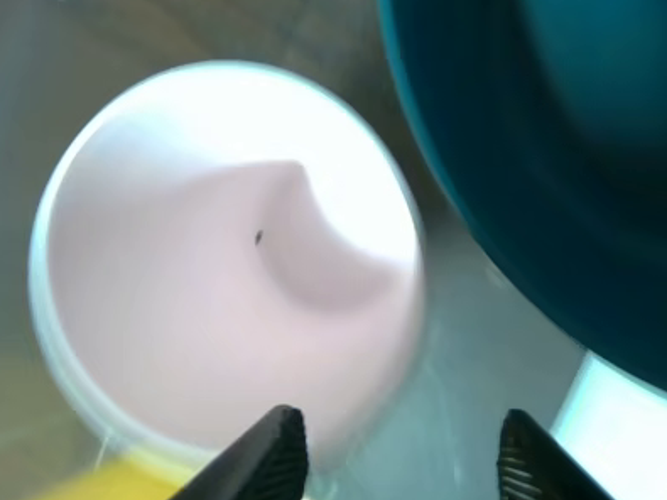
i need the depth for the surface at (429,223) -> Approx. 18.4 cm.
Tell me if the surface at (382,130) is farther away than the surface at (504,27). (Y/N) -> Y.
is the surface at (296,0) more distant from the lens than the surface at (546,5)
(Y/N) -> Y.
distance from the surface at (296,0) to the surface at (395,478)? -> Approx. 17.1 cm.
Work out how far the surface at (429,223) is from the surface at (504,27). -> Approx. 6.9 cm.
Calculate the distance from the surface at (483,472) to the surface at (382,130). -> Approx. 12.4 cm.
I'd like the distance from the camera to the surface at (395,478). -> Approx. 19.5 cm.
